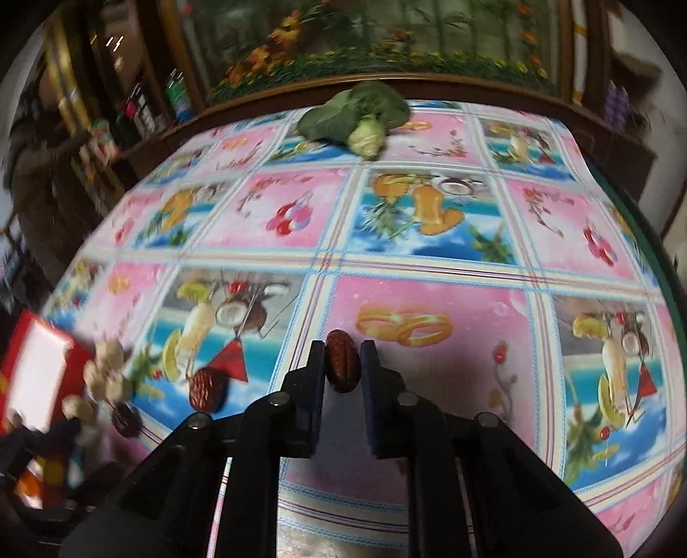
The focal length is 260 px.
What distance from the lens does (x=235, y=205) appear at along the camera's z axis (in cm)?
25.7

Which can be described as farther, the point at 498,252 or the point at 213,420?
the point at 498,252

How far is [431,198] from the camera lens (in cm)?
21.3

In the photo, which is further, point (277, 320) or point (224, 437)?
point (277, 320)

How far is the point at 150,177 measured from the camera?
394 millimetres

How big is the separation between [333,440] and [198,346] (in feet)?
0.353

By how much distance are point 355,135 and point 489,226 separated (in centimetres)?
17.2

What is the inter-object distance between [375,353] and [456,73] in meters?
1.198

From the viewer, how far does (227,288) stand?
18.3cm

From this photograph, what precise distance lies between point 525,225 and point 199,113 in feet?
4.948

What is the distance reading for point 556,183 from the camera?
213 mm

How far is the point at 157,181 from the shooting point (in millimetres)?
374

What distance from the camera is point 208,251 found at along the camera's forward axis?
21.5cm

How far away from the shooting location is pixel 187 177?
352 millimetres

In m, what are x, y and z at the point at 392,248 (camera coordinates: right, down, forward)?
(0.036, -0.025, 0.182)

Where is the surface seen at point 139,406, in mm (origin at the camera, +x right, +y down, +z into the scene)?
(-141, 86, 130)

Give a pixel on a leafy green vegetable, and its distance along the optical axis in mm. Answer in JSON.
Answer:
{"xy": [356, 114], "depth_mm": 251}

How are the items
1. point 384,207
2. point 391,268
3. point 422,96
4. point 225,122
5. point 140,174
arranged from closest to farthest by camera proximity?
point 391,268
point 384,207
point 422,96
point 225,122
point 140,174
